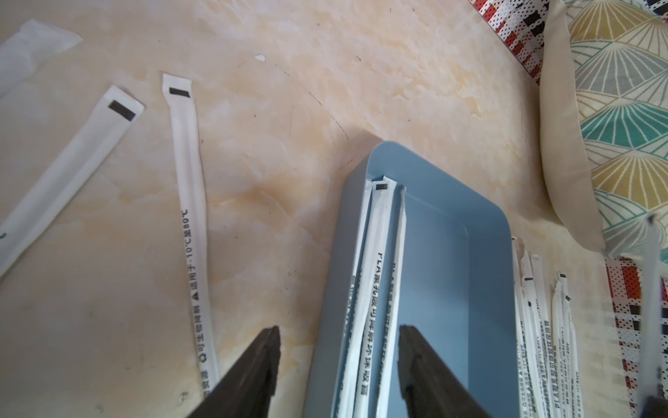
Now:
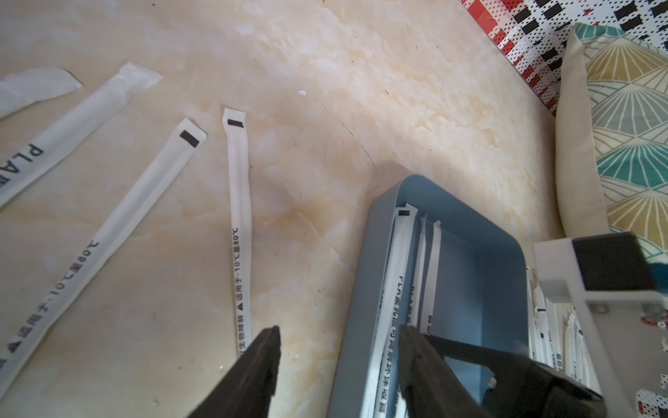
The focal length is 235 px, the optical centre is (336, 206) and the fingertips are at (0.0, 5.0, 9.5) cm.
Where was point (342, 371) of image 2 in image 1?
[319, 356]
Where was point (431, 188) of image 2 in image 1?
[411, 159]
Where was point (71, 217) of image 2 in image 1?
out of view
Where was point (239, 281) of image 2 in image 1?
[193, 268]
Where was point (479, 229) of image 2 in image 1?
[463, 200]
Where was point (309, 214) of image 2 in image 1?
[274, 192]
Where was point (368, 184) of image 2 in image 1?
[341, 157]
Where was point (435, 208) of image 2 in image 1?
[415, 180]
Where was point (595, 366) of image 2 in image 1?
[581, 330]
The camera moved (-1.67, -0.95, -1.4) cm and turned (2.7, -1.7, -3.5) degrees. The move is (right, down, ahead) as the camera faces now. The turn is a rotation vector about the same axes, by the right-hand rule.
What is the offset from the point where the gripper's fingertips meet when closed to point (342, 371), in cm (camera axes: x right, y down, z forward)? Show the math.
In image 1: (319, 356)
Lens distortion: small
Corrected for the turn = (319, 356) rotated by (-2.7, 1.7, 3.5) degrees = (316, 371)
Disparity in x = 316 - 342 = -26 px
Pixels from centre = 316 - 336 = -20 px
Depth = (focal length × move right - pixels from centre × move ahead) / disparity = (235 × (-1.67) - (-20) × (-1.4)) / (-26) = (-392.45 - 28) / (-26) = -420.45 / (-26) = 16.2 cm
Right of the camera ≈ 0.4 cm
Down from the camera ≈ 10.6 cm
From the fingertips = (right, down, depth) - fingertips = (0.4, 10.6, 16.2) - (0.0, 5.0, 9.5) = (0.4, 5.6, 6.7) cm
Between the fingers? no
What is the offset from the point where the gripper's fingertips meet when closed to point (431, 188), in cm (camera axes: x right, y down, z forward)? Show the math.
In image 1: (411, 159)
Lens distortion: small, but non-square pixels can throw off triangulation
Depth by eye ≈ 19.6 cm
Right of the camera = (x - centre x) × depth / focal length = (431 - 336) × 19.6 / 235 = 7.9 cm
Down from the camera = (y - centre y) × depth / focal length = (188 - 206) × 19.6 / 235 = -1.5 cm
From the fingertips = (right, down, depth) - fingertips = (7.9, -1.5, 19.6) - (0.0, 5.0, 9.5) = (7.9, -6.5, 10.1) cm
Between the fingers? no
